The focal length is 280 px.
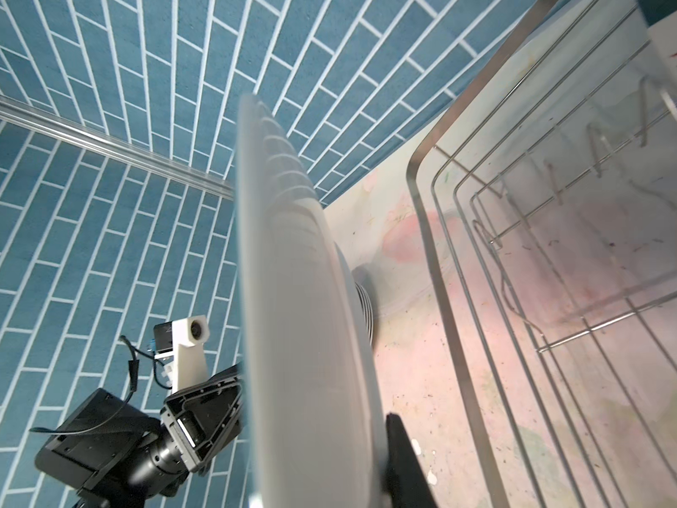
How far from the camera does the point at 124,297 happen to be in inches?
26.88

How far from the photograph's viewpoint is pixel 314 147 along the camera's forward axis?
64.6 cm

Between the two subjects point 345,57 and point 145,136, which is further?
point 145,136

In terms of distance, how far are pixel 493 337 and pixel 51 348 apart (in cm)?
79.7

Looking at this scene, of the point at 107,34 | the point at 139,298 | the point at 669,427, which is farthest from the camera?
the point at 139,298

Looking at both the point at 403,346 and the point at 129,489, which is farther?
the point at 403,346

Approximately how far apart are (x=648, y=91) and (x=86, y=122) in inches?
36.76

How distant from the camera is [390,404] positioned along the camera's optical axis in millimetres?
394

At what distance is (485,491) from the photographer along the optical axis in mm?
249

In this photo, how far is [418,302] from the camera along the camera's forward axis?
1.287 ft

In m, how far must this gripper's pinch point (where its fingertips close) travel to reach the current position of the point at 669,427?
0.22

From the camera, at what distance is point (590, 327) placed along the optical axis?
0.21 meters

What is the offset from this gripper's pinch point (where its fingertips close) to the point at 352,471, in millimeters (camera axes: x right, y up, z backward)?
(-5, 7, 27)

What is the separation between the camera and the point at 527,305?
261 mm

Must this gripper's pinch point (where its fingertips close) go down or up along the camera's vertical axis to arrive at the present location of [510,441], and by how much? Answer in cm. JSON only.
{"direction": "down", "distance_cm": 10.7}

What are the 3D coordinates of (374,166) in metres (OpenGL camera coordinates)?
(0.087, 0.185, -0.655)

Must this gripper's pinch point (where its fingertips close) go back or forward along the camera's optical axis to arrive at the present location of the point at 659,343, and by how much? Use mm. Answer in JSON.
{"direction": "forward", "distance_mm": 82}

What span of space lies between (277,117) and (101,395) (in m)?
0.48

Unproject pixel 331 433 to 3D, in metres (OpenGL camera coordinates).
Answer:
(-0.001, -0.039, -0.065)

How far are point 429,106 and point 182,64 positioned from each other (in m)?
0.42

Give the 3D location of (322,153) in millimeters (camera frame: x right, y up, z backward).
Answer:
(-31, 208, -657)

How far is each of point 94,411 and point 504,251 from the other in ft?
1.43

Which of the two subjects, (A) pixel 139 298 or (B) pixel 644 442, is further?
(A) pixel 139 298

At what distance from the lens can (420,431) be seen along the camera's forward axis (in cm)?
33.4

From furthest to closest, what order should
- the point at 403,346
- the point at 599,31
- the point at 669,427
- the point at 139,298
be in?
the point at 139,298, the point at 403,346, the point at 599,31, the point at 669,427

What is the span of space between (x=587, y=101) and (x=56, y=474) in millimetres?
590

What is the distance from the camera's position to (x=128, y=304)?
2.240 ft
